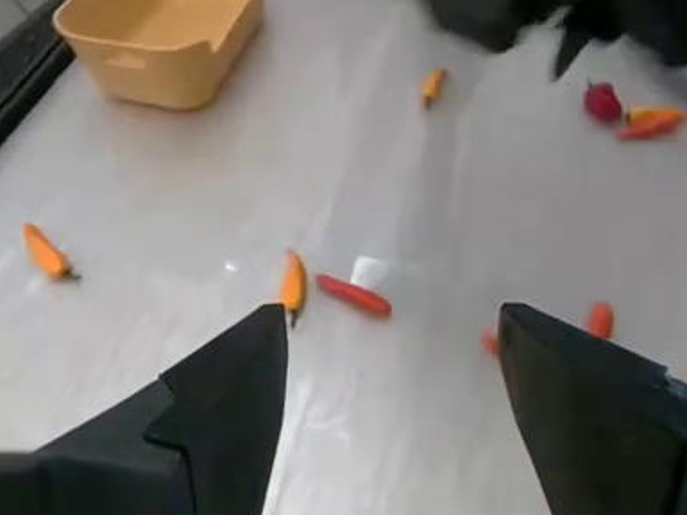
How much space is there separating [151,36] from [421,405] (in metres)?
0.466

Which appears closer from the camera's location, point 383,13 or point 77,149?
point 77,149

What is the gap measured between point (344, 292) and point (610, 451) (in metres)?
0.347

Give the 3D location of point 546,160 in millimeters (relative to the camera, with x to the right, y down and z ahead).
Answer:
(174, -84, 495)

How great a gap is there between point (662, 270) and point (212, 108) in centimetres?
40.7

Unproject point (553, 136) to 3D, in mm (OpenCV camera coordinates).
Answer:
(186, -107, 510)

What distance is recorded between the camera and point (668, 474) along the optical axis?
61mm

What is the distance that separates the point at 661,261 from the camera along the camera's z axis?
0.435 metres

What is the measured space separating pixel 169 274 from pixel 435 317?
201 mm

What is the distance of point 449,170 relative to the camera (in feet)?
1.611

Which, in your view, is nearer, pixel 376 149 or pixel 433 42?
pixel 376 149

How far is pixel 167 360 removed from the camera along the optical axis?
400mm

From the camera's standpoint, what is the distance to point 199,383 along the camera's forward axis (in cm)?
7.4

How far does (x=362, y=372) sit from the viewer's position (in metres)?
0.392

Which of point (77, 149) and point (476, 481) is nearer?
point (476, 481)

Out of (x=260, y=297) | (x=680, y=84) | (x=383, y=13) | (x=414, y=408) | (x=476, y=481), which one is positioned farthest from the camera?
(x=383, y=13)

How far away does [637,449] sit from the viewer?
0.066 m

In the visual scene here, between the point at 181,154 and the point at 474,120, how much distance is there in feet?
0.870

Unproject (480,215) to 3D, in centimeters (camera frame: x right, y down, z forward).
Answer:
(10.9, -3.4, 46.4)

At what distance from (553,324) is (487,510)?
288mm

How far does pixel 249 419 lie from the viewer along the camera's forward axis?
0.079 meters

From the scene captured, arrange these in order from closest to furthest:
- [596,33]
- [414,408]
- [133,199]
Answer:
[596,33], [414,408], [133,199]

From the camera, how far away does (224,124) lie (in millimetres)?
528
